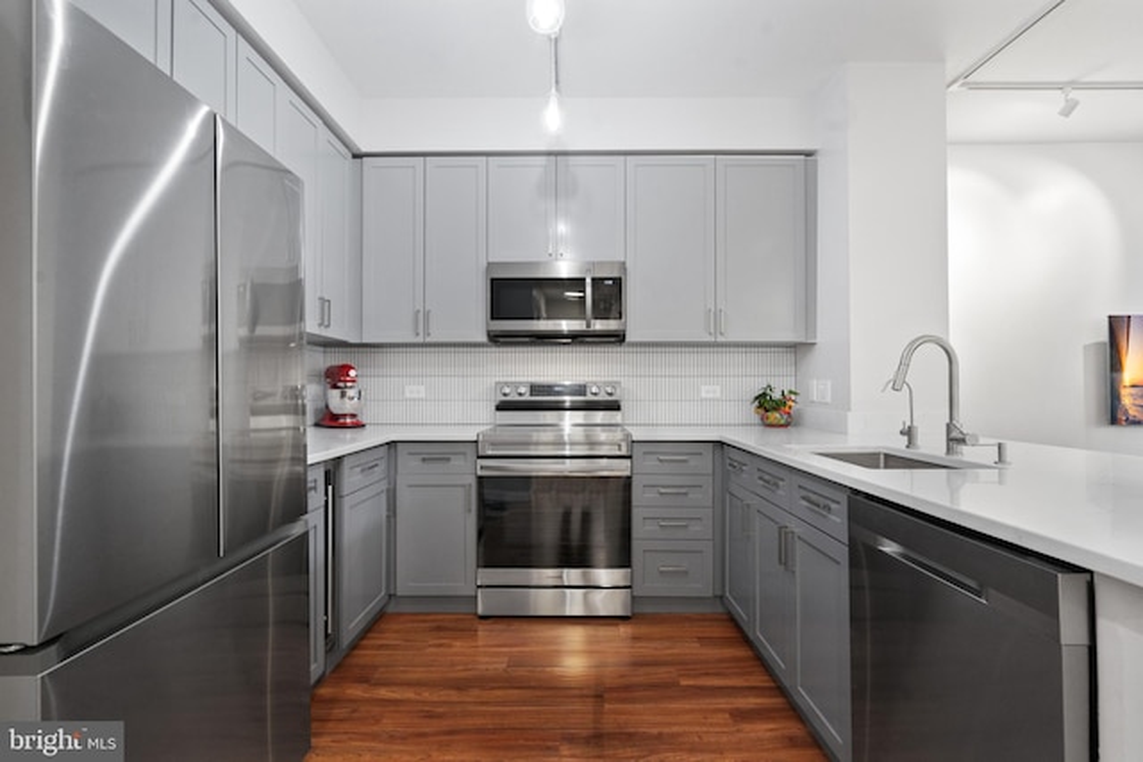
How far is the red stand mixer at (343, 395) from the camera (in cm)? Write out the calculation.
Edges: (340, 363), (340, 428)
Actual size ≈ 35.8 cm
Size in the image = 428 − 363 = 65 px
Focal length ≈ 620 px
Depth = focal length × actual size ÷ size in the image = 620 × 35.8 ÷ 65 = 341.5 cm
